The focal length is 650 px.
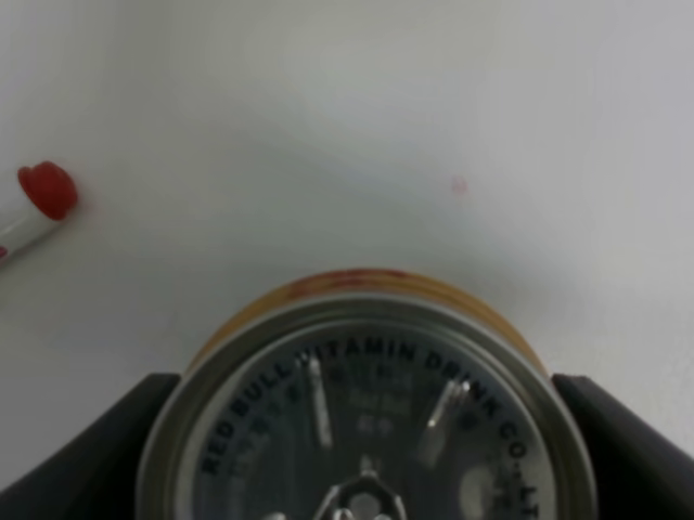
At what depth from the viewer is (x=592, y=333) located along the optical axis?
0.174m

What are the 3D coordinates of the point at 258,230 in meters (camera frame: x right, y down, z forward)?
(-0.023, -0.009, 0.177)

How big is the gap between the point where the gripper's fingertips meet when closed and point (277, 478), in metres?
0.035

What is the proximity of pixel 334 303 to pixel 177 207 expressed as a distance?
105 millimetres

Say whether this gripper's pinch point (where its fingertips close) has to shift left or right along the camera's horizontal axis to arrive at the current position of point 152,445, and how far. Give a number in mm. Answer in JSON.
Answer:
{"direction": "left", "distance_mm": 30}

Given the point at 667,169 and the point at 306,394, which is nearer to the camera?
the point at 306,394

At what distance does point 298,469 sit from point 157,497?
0.76 inches

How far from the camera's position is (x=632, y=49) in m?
0.177

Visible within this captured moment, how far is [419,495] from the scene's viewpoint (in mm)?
87

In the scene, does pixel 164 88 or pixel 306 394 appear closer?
pixel 306 394

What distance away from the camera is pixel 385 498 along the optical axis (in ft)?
0.285

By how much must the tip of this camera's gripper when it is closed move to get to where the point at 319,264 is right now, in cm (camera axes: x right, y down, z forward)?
(-1.2, -3.0, 5.7)

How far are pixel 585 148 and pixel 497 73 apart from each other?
0.102 feet

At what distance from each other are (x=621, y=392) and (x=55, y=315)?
15.2 cm

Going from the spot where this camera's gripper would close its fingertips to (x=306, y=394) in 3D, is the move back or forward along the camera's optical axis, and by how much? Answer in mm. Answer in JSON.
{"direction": "back", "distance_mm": 32}

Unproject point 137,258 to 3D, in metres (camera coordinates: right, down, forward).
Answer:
(-0.056, -0.002, 0.178)

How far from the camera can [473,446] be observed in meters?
0.086

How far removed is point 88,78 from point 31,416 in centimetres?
9.3

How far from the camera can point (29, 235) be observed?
0.578 ft

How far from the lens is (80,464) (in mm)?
85

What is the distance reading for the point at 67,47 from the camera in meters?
0.181

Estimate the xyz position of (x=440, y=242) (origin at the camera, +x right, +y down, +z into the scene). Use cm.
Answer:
(2.6, -0.6, 17.6)

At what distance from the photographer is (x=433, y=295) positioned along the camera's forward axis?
0.289 feet

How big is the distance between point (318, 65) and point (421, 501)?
0.417ft
